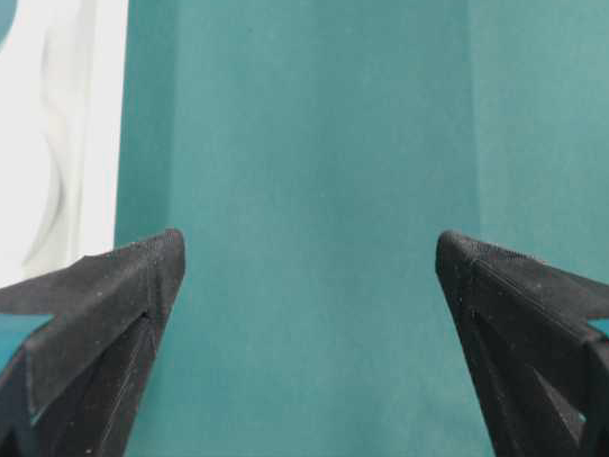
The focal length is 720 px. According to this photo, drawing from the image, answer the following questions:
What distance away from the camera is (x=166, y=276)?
5.97 inches

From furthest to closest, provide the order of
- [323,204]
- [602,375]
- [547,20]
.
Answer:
[547,20]
[323,204]
[602,375]

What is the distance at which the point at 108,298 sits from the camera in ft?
0.387

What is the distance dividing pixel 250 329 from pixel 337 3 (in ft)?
0.451

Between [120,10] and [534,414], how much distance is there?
7.43 inches

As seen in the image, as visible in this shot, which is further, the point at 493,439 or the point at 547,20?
the point at 547,20

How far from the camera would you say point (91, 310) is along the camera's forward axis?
112 millimetres

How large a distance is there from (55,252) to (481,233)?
0.523 feet

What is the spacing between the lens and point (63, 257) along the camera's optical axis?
0.855ft

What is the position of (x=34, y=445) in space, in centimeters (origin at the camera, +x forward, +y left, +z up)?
(9.5, 3.6, -2.9)

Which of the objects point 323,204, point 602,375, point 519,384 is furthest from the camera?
point 323,204

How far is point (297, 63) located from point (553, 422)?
0.194 meters

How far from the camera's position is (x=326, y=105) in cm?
28.2

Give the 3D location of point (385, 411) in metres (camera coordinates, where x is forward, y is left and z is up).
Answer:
(0.255, -0.029, -0.065)

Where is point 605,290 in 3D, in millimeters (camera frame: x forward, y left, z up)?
(120, -50, -10)

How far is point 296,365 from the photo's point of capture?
25.6 centimetres

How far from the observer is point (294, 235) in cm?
26.8

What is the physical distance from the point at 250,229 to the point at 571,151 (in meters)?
0.131

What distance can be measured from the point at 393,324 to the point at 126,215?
107 millimetres

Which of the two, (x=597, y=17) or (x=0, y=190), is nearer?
(x=0, y=190)

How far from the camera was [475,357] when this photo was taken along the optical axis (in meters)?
0.142

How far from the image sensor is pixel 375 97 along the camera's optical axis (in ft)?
0.933

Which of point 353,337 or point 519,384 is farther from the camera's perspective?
point 353,337
